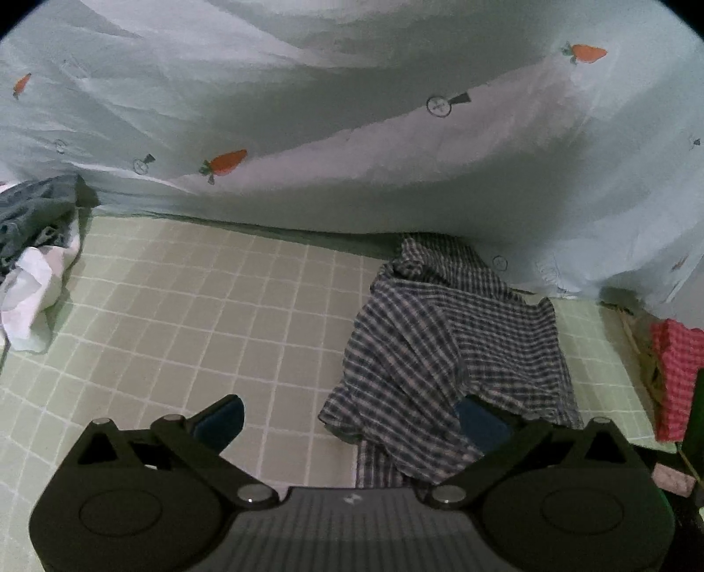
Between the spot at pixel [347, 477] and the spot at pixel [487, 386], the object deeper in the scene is the spot at pixel [487, 386].
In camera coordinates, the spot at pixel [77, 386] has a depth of 23.4 centimeters.
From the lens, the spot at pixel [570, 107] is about 26.5 centimeters away.
